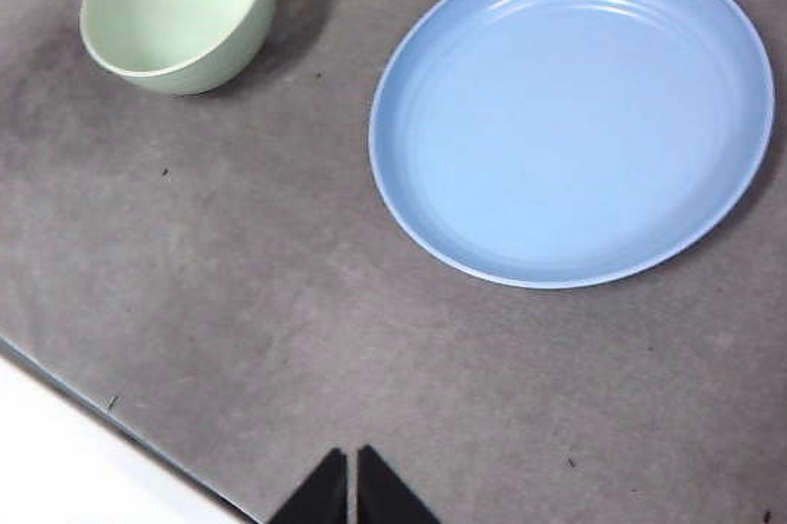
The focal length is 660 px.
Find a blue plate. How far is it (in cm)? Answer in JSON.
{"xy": [570, 119], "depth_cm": 36.6}
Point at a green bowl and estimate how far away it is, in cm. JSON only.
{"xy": [175, 25], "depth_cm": 48.5}
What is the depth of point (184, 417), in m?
0.391
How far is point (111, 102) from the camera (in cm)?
48.8
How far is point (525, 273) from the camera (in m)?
0.341
